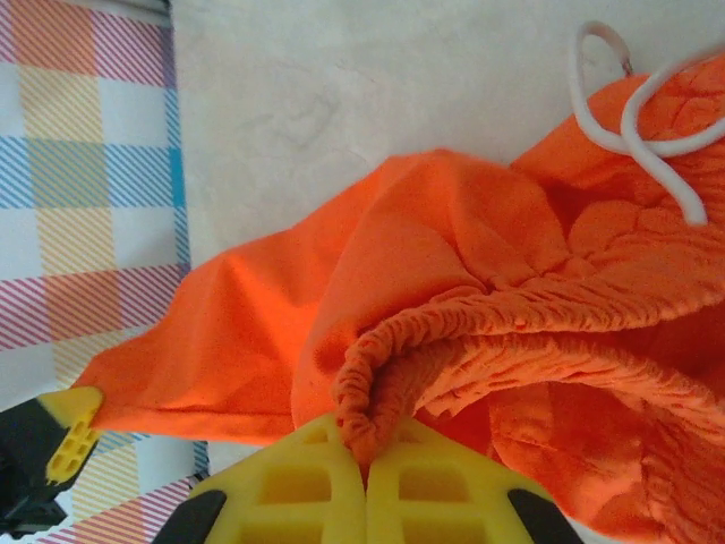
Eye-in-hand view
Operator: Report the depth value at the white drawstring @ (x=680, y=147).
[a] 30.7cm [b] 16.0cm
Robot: [b] 16.0cm
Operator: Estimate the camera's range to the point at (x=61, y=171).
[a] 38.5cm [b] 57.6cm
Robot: [b] 57.6cm
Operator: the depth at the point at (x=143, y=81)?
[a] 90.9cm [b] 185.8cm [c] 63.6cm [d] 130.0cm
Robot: [c] 63.6cm
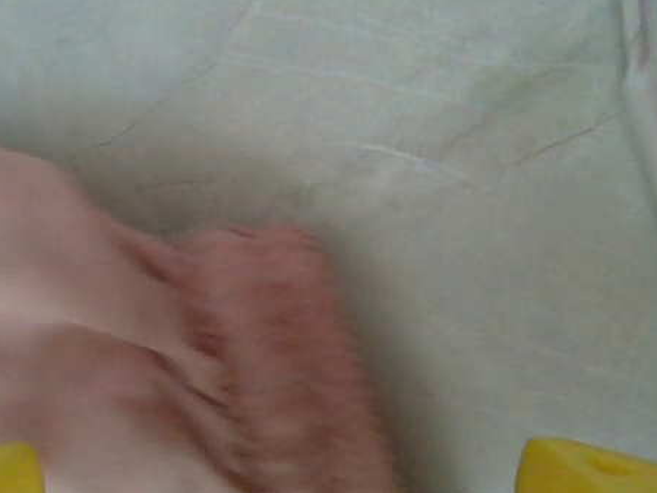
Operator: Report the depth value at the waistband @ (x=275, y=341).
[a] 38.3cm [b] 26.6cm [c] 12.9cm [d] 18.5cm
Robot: [c] 12.9cm
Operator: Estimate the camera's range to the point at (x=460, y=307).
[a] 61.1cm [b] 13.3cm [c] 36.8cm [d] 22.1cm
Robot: [b] 13.3cm
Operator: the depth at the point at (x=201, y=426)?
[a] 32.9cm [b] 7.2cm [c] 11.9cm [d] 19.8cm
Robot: [c] 11.9cm
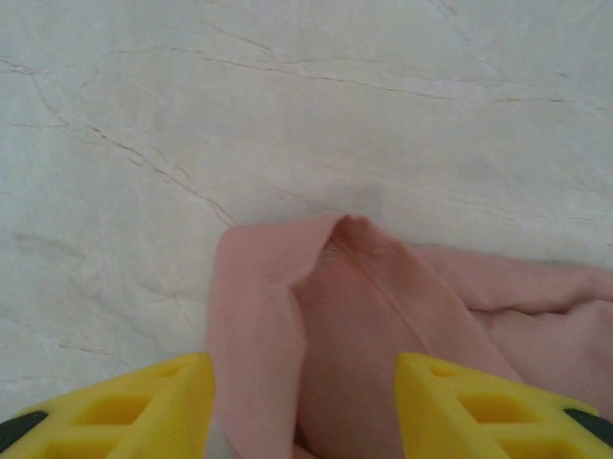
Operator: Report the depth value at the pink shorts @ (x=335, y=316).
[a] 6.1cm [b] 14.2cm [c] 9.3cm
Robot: [b] 14.2cm
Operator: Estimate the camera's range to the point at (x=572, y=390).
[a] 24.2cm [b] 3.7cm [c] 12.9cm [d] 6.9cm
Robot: [c] 12.9cm
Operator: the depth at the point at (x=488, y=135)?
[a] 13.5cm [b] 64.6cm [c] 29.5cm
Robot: [a] 13.5cm
